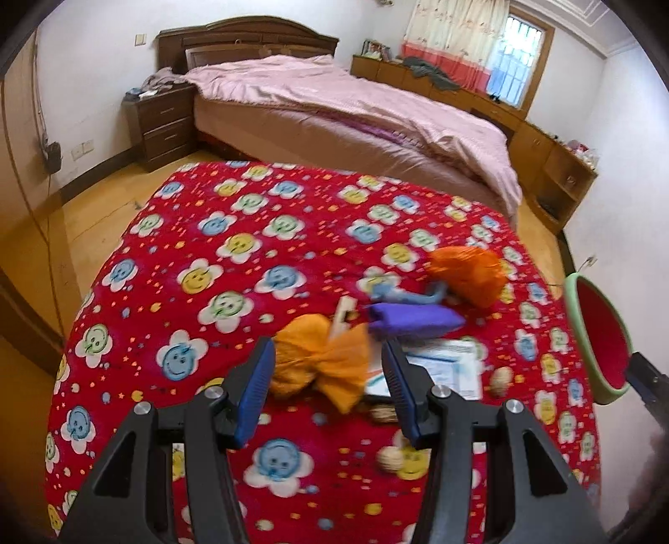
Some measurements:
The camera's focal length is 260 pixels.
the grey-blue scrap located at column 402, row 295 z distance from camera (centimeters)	20.3
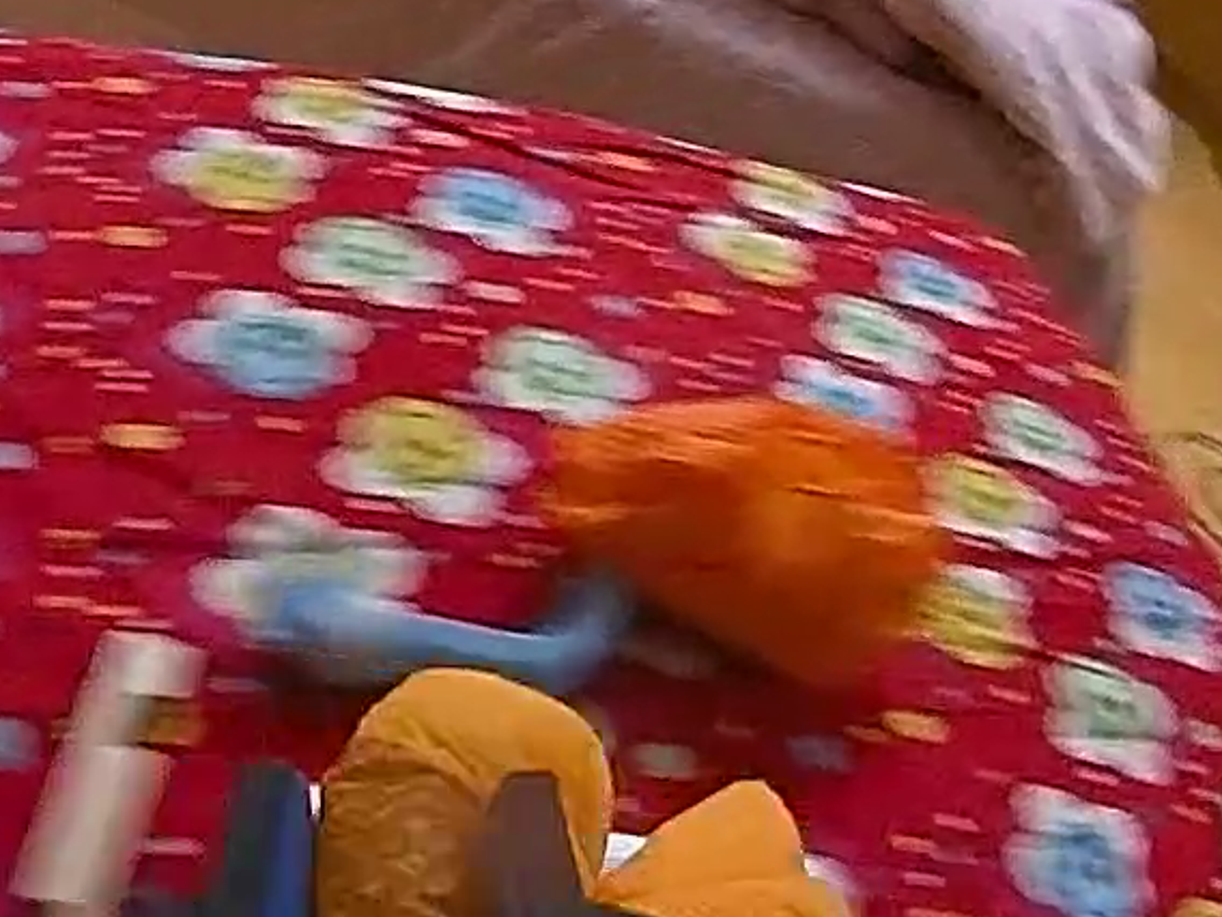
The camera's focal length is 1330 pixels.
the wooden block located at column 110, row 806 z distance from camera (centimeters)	20.4
